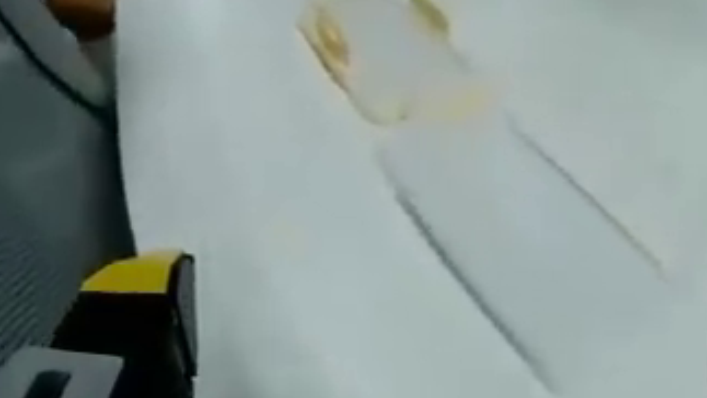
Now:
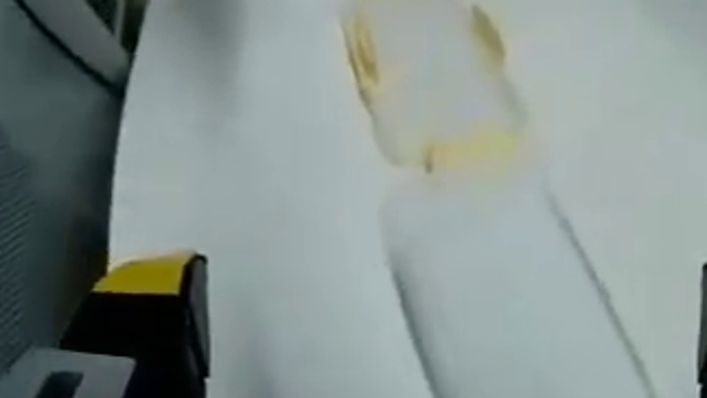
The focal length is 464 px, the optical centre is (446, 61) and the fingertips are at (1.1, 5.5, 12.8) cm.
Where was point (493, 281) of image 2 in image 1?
[490, 199]
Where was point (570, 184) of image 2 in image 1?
[532, 118]
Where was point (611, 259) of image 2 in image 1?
[589, 171]
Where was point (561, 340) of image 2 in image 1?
[565, 236]
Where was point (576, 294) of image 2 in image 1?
[566, 202]
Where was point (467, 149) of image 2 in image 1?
[437, 103]
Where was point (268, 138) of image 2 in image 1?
[259, 121]
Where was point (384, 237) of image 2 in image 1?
[386, 181]
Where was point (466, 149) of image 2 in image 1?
[436, 103]
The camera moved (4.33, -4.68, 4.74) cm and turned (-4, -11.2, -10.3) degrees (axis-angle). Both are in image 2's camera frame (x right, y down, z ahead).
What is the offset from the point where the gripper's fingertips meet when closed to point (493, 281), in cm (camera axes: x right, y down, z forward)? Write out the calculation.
In image 1: (490, 199)
Lens distortion: too large to triangulate
Depth ≈ 23.6 cm
Right of the camera ≈ 2.6 cm
Down from the camera ≈ 12.2 cm
Offset = (right, down, depth) − fingertips = (2.6, 12.2, 23.6) − (1.1, 5.5, 12.8) = (1.5, 6.7, 10.8) cm
If I closed now, would that point be between the fingertips? no
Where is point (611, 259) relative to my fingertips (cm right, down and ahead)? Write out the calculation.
In image 1: (589, 171)
Lens distortion: too large to triangulate
Depth ≈ 25.2 cm
Right of the camera ≈ 10.1 cm
Down from the camera ≈ 12.0 cm
Offset = (right, down, depth) − fingertips = (10.1, 12.0, 25.2) − (1.1, 5.5, 12.8) = (9.0, 6.5, 12.4) cm
If I closed now, would that point be between the fingertips? no
